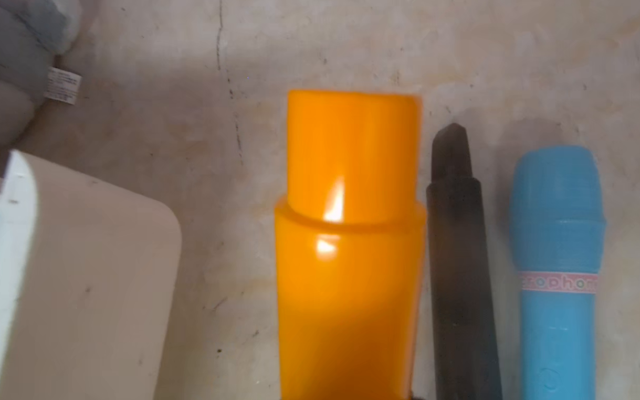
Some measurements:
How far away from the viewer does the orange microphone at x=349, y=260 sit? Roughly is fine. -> 0.07 metres
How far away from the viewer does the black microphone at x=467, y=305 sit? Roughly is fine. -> 0.18 metres
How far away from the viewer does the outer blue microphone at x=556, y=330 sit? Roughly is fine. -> 0.16 metres
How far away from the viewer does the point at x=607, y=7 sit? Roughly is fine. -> 0.23 metres
